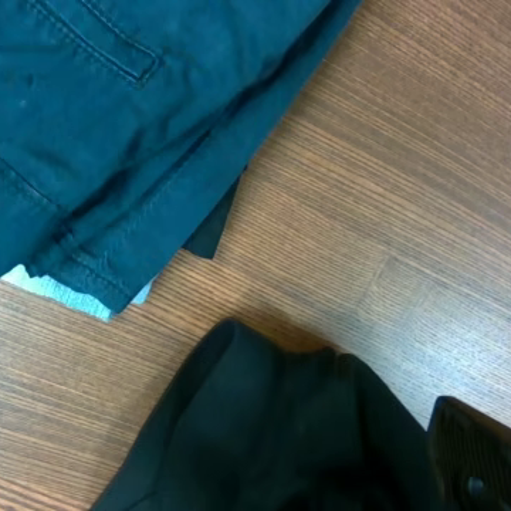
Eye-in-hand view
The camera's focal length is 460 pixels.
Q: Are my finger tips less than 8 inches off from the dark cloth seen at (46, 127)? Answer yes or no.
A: Yes
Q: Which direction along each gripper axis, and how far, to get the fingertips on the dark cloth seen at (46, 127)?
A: Left by 2.2 inches, then up by 1.7 inches, then forward by 3.7 inches
